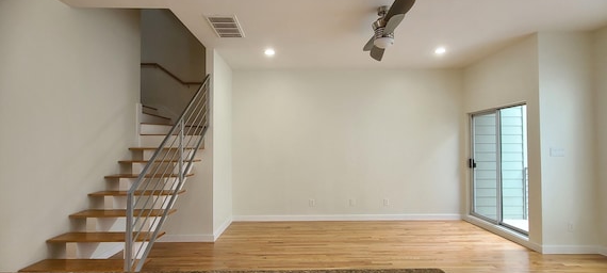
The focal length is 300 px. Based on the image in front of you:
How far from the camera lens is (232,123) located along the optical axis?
5.27 metres

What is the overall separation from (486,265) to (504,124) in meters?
2.32

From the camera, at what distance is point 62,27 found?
292 cm

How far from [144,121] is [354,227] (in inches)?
144

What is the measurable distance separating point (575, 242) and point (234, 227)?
452 centimetres

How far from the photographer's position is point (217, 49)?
14.0ft

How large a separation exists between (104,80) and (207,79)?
1204 millimetres

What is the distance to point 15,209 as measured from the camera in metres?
2.39

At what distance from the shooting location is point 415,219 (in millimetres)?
5260

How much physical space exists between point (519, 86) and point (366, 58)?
6.80ft

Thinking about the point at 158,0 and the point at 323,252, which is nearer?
the point at 158,0

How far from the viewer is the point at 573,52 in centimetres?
369

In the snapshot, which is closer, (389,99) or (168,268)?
(168,268)

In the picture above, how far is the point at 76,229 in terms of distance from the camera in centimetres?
298

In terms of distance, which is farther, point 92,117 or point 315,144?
point 315,144

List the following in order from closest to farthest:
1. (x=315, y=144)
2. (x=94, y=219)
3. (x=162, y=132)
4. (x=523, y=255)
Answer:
(x=94, y=219) < (x=523, y=255) < (x=162, y=132) < (x=315, y=144)

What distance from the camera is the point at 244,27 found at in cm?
345

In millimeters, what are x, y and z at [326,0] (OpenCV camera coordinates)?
(216, -1285, 2843)

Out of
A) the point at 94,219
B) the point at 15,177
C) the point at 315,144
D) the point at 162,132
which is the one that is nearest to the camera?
the point at 15,177

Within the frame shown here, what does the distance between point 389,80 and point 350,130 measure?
3.73 feet

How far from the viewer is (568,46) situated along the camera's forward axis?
370 cm

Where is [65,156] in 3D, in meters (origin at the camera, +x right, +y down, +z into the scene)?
(-2.36, 0.20, 2.93)

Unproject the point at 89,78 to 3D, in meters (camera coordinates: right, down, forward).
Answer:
(-2.36, -0.64, 3.28)
